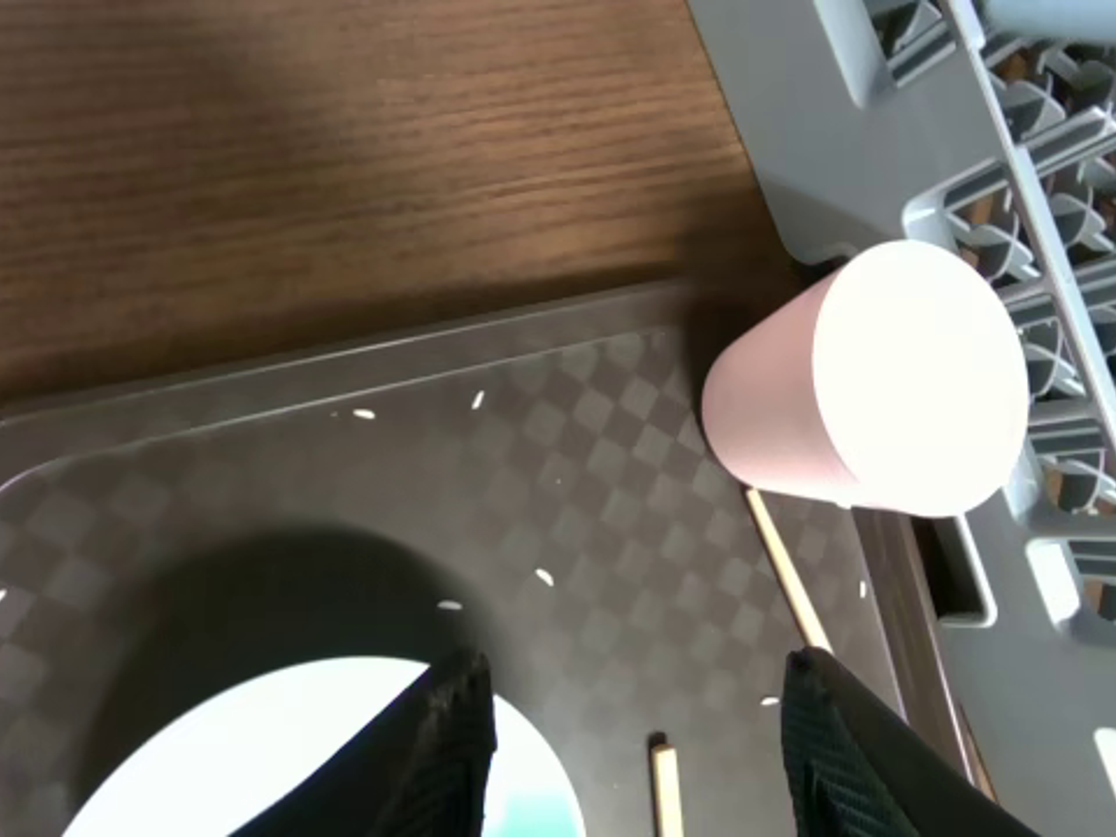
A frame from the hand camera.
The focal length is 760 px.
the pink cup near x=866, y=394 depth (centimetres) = 20
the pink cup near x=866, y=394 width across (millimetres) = 91
